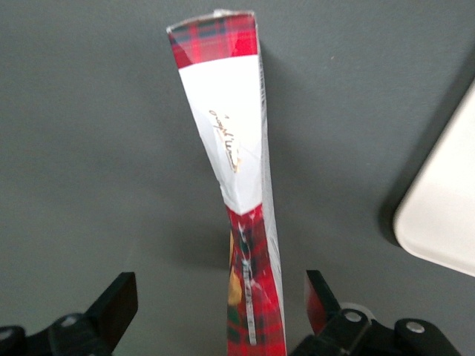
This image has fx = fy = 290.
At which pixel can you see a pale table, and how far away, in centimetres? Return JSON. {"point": null, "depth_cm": null}
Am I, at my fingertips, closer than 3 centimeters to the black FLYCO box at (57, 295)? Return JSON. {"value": null}
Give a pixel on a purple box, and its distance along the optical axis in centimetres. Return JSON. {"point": null, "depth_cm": null}
Locate any box with one point. Return JSON. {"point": [237, 199]}
